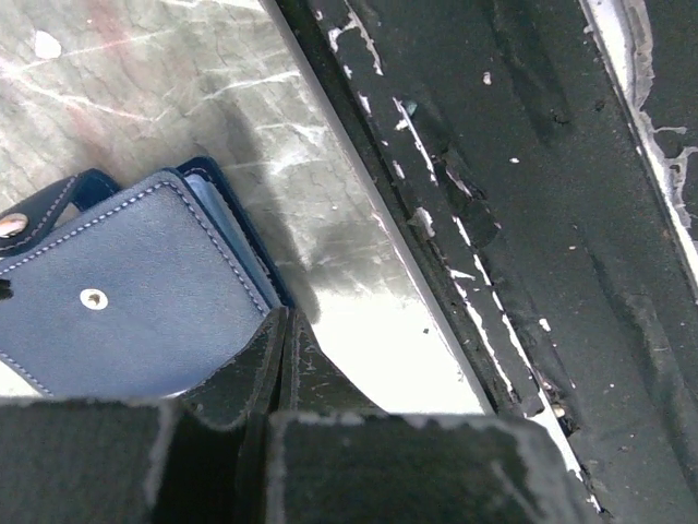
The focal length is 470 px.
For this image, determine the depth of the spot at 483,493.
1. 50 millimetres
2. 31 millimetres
2
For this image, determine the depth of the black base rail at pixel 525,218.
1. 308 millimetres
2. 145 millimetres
2
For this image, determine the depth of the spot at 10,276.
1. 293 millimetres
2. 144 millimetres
2
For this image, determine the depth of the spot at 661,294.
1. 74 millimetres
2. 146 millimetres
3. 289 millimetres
2
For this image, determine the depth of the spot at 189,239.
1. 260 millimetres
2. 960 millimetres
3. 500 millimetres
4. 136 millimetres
4
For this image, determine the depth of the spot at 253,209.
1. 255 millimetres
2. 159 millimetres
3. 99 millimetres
2
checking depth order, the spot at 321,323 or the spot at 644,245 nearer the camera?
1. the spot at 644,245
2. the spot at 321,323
1
